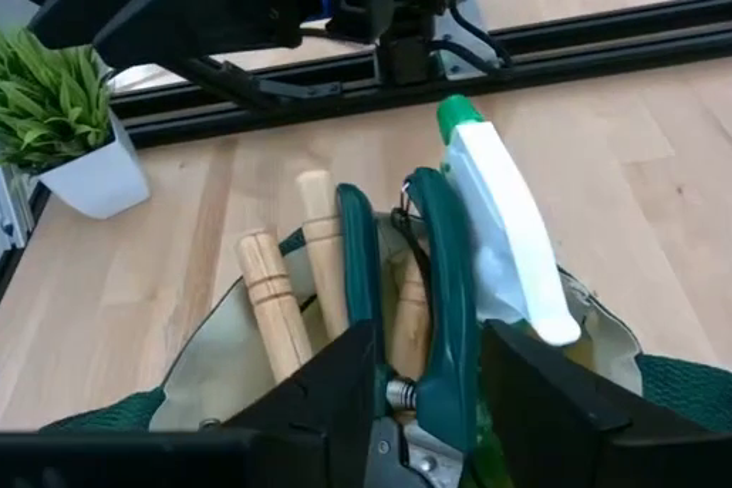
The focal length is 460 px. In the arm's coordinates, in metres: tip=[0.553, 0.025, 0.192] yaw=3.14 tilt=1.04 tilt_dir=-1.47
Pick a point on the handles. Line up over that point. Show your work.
Handles: pixel (454, 373)
Going straight down, the gripper lands at: (439, 410)
Error right in the picture ≈ 0.006 m
Error up in the picture ≈ 0.009 m
Picture right, in the arm's axes = (cos(yaw), sin(yaw)) = (cos(3.14), sin(3.14)) = (-1.000, 0.002)
Picture up, in the arm's axes = (-sin(yaw), cos(yaw)) = (-0.002, -1.000)
Move = error right × picture right + error up × picture up = 0.006 × (-1.000, 0.002) + 0.009 × (-0.002, -1.000) = (-0.006, -0.009) m
New position = tip + move = (0.553, 0.025) + (-0.006, -0.009) = (0.547, 0.016) m
Length of the move = √((-0.006)² + (-0.009)²) = 0.011 m
Lined up already (within 0.02 m)? 0.011 < 0.02, so yes
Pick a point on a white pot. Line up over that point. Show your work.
White pot: pixel (93, 179)
Going straight down, the gripper lands at: (439, 410)
Error right in the picture ≈ -0.268 m
Error up in the picture ≈ 0.229 m
Picture right, in the arm's axes = (cos(yaw), sin(yaw)) = (cos(3.14), sin(3.14)) = (-1.000, 0.002)
Picture up, in the arm's axes = (-sin(yaw), cos(yaw)) = (-0.002, -1.000)
Move = error right × picture right + error up × picture up = -0.268 × (-1.000, 0.002) + 0.229 × (-0.002, -1.000) = (0.268, -0.230) m
New position = tip + move = (0.553, 0.025) + (0.268, -0.230) = (0.821, -0.205) m
Length of the move = √(0.268² + (-0.230)²) = 0.353 m
Lined up already (within 0.02 m)? 0.353 ≥ 0.02, so no
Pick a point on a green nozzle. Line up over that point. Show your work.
Green nozzle: pixel (456, 113)
Going straight down, the gripper lands at: (439, 410)
Error right in the picture ≈ 0.016 m
Error up in the picture ≈ 0.086 m
Picture right, in the arm's axes = (cos(yaw), sin(yaw)) = (cos(3.14), sin(3.14)) = (-1.000, 0.002)
Picture up, in the arm's axes = (-sin(yaw), cos(yaw)) = (-0.002, -1.000)
Move = error right × picture right + error up × picture up = 0.016 × (-1.000, 0.002) + 0.086 × (-0.002, -1.000) = (-0.016, -0.086) m
New position = tip + move = (0.553, 0.025) + (-0.016, -0.086) = (0.537, -0.061) m
Length of the move = √((-0.016)² + (-0.086)²) = 0.087 m
Lined up already (within 0.02 m)? 0.087 ≥ 0.02, so no
